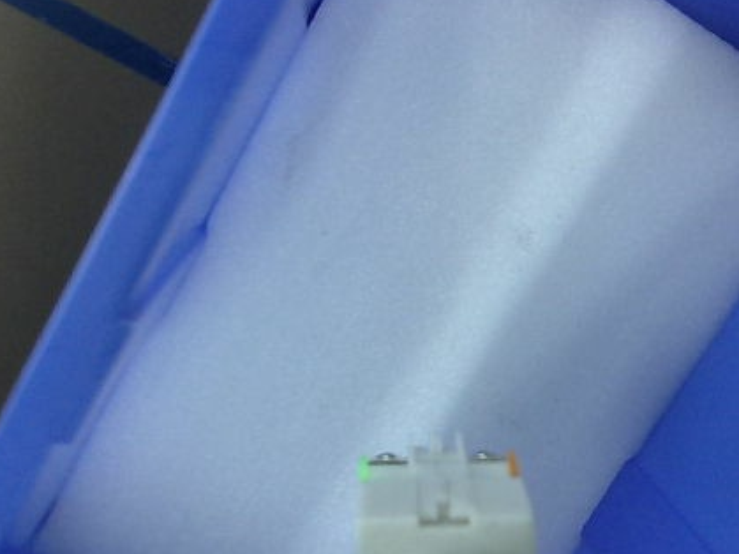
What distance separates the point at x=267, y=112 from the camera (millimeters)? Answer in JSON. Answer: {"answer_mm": 270}
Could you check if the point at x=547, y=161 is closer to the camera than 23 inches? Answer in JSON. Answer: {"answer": true}
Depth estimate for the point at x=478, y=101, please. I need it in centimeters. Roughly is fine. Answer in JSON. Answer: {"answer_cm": 27}
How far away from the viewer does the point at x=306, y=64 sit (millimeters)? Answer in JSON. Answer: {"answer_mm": 269}
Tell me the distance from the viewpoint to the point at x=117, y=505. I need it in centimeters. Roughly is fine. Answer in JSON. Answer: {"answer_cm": 29}
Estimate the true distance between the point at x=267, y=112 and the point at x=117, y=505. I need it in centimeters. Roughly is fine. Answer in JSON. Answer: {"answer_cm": 15}
